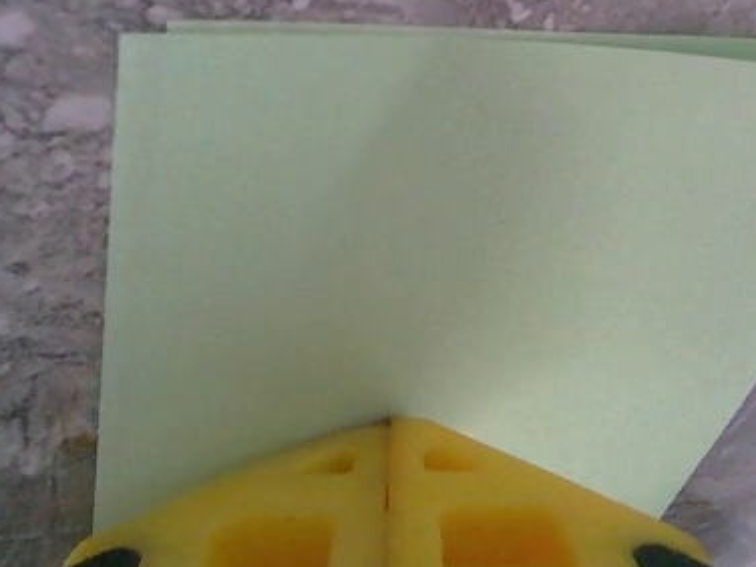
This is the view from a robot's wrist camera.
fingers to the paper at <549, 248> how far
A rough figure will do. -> 0.03 meters
